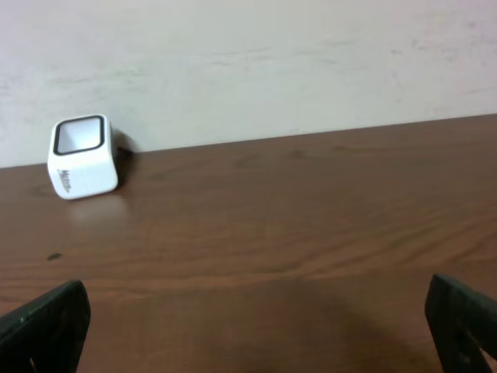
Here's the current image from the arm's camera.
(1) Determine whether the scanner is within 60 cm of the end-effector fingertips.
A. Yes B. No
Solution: A.
